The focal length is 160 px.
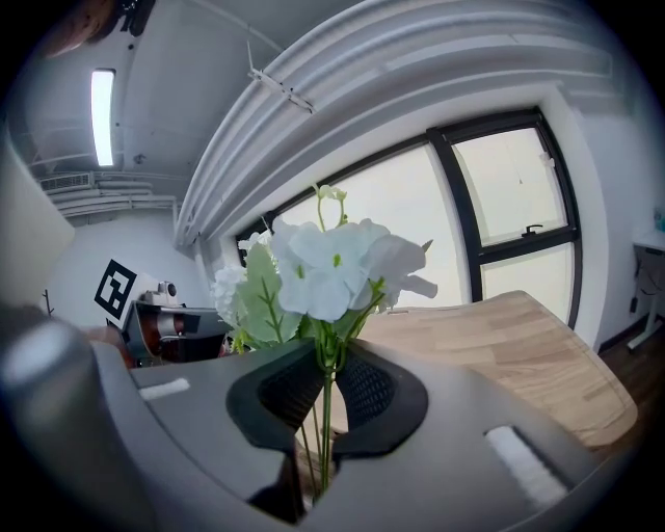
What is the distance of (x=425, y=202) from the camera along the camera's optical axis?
3.163ft

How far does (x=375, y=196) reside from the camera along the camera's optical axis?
1.137 m

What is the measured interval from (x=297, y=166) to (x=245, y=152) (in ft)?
1.257

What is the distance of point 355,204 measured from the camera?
1.228m

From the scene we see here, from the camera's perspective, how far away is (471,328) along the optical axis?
457mm

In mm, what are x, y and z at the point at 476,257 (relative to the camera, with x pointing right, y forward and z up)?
(882, 768, 13)

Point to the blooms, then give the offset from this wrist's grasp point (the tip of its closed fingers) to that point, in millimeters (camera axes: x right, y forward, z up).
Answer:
(322,271), offset (1, -13, 46)

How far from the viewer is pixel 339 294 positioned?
9.0 centimetres

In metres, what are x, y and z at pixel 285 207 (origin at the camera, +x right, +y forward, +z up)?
(-0.499, 1.553, 0.543)

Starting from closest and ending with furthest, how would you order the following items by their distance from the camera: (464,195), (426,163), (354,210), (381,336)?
(381,336), (464,195), (426,163), (354,210)

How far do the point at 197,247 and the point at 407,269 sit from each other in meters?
3.009

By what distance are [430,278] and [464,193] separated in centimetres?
61.8

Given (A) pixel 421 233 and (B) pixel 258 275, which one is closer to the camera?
(B) pixel 258 275

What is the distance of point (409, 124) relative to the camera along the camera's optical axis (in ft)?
2.314

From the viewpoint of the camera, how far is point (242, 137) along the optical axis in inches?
30.19

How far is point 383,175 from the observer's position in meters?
1.072

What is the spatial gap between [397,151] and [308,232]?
1215 mm

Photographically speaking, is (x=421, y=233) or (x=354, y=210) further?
(x=354, y=210)
